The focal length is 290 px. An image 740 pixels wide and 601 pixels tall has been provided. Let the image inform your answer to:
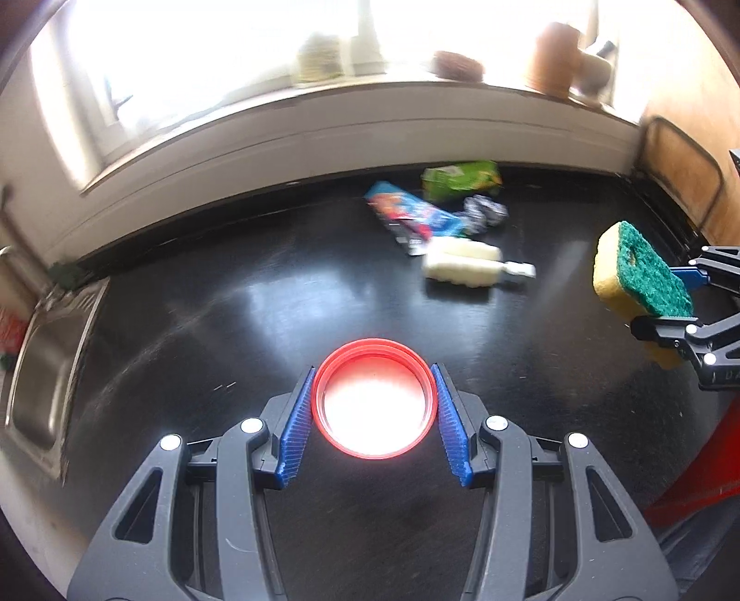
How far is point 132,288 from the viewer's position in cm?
35.5

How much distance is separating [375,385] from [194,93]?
0.496m

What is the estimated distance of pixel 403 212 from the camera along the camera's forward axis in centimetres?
34.6

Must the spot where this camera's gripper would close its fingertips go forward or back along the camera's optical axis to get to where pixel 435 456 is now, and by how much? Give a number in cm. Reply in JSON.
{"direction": "forward", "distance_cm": 7.3}

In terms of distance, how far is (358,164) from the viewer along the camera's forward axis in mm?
390

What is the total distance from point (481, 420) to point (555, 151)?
0.522 m

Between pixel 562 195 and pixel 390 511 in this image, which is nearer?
pixel 390 511

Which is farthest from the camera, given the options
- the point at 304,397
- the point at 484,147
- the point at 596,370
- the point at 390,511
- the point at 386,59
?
the point at 484,147

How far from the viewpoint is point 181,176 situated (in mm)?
343

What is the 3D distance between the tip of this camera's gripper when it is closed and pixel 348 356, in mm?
17

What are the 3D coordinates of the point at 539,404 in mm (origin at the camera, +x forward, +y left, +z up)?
(218, -156, -95)

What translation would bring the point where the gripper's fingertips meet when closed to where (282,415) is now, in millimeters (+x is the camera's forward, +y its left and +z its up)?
(-43, 30, -4)

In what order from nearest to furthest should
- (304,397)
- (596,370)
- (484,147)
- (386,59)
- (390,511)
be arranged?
1. (304,397)
2. (390,511)
3. (596,370)
4. (386,59)
5. (484,147)

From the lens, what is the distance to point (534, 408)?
0.217 m

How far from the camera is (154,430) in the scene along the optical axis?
0.718 feet

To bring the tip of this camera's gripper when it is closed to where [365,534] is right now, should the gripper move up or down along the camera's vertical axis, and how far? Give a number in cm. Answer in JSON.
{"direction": "down", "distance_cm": 14.8}

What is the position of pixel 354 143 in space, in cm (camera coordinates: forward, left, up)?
(36.2, 2.4, 22.7)

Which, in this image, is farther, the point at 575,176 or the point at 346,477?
the point at 575,176

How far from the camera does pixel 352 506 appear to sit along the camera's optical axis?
18.3 cm

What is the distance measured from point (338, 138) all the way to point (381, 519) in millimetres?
442

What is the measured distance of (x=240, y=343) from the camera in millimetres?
281

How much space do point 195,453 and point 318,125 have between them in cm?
39.3

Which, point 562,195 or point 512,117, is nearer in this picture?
point 512,117

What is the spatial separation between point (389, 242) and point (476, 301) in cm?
13.2

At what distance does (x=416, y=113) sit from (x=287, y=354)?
35.4 centimetres

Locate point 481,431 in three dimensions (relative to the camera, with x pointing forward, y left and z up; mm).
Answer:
(76, -34, -40)

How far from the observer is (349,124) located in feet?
1.107
